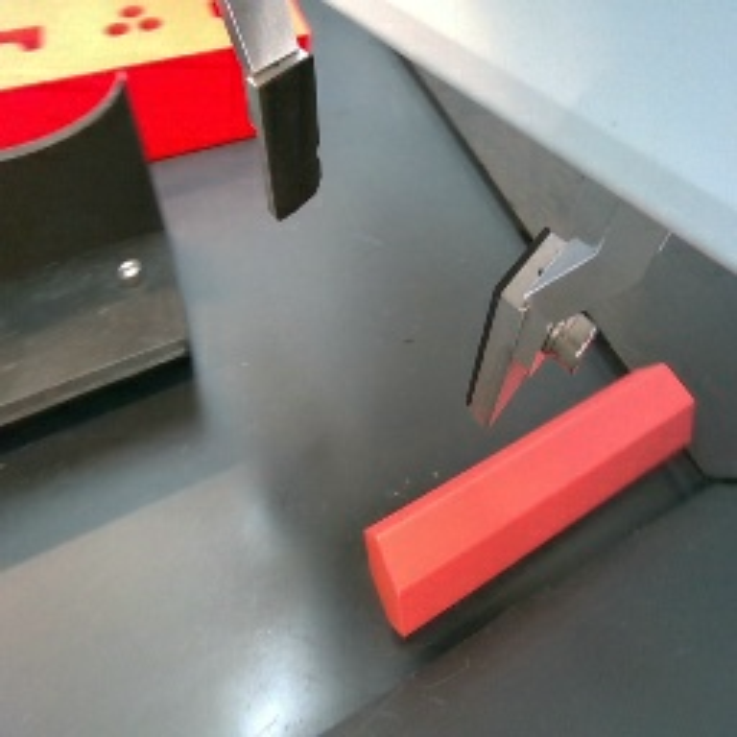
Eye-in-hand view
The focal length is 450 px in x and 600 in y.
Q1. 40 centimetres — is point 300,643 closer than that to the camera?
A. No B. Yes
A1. B

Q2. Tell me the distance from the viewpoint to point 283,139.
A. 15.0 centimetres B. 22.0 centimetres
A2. A

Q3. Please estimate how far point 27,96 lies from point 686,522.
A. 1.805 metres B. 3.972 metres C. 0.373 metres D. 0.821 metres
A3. C

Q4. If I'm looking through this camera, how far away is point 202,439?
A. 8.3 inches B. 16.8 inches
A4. A

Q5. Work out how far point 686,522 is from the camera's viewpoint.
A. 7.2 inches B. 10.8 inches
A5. A

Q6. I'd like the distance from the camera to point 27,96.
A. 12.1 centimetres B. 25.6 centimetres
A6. B

